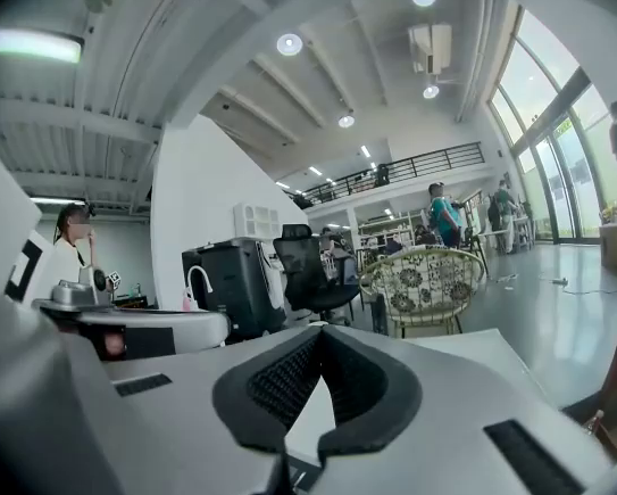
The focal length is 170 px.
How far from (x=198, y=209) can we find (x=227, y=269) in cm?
143.2

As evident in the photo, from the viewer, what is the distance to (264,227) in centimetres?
333.8

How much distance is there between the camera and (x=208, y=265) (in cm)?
155.7

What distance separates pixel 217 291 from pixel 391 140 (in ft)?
20.434

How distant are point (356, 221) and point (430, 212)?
11.287 ft

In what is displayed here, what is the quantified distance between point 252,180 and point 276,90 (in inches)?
122.89

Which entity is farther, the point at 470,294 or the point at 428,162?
the point at 428,162

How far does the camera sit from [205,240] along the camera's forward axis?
2.361m

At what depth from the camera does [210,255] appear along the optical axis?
155.6 cm

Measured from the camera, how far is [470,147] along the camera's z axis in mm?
3479

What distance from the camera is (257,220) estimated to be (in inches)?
126.70

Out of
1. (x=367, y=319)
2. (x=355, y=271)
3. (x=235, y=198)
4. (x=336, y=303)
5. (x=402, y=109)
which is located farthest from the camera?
(x=402, y=109)

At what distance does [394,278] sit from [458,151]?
6166 mm

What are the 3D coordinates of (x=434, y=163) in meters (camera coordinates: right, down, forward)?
(3.936, -2.660, 4.228)

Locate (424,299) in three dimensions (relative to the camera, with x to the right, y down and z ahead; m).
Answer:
(0.401, 0.188, 0.511)

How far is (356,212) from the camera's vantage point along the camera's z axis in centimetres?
601.8

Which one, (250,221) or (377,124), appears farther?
(377,124)

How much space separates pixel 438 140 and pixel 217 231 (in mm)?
6504

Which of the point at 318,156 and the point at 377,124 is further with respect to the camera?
the point at 318,156

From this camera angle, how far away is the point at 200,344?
0.333ft

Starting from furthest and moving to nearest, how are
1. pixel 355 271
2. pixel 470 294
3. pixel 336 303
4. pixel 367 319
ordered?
pixel 355 271 > pixel 367 319 > pixel 336 303 > pixel 470 294

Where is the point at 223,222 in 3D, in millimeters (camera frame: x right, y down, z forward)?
(-1429, -409, 2734)

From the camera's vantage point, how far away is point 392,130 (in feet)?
15.030
